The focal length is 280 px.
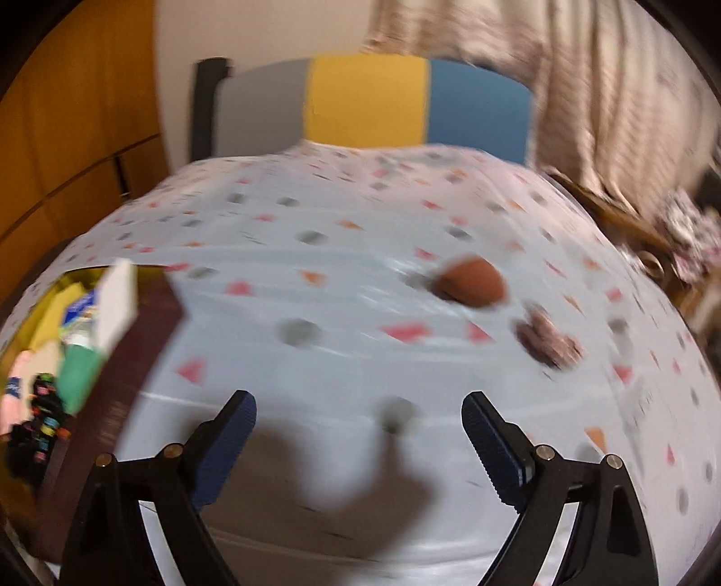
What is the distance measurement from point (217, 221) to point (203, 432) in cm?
39.2

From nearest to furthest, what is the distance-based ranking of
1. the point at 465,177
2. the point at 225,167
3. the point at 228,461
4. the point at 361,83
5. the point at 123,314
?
the point at 228,461
the point at 123,314
the point at 465,177
the point at 225,167
the point at 361,83

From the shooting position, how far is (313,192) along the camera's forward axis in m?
0.483

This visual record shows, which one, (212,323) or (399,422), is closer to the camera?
(399,422)

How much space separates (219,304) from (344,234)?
0.579 feet

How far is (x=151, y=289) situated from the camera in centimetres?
17.4

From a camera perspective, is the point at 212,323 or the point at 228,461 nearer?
the point at 228,461

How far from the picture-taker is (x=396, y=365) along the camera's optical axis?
0.672 feet

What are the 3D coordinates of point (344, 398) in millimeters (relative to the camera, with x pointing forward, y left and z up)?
(182, 9, -57)

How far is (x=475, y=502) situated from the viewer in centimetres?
13.0

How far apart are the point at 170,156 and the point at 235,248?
1.361 m

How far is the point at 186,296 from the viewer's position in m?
0.247

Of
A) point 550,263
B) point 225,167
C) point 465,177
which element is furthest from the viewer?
point 225,167

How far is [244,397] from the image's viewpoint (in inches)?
4.02

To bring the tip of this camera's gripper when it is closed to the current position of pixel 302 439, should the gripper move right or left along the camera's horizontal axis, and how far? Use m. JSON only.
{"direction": "left", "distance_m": 0.036}

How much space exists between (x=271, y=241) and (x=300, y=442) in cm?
24.8

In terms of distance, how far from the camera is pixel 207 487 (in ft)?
0.201

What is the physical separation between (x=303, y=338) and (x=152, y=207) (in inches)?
21.21

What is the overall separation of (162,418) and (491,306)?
30.8 cm

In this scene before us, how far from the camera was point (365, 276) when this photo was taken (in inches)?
10.91

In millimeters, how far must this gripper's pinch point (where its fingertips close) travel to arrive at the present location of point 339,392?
60

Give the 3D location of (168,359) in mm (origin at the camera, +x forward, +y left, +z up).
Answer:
(193, 160, -38)

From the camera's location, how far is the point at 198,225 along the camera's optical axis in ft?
1.210

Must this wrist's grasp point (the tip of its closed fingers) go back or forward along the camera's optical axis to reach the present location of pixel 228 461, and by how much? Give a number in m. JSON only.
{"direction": "back", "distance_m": 0.051}

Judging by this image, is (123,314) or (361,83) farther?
(361,83)

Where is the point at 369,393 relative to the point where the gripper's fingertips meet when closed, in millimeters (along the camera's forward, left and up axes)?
(57, -7, -17)

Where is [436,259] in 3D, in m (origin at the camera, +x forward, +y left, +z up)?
(0.307, -0.091, 0.064)
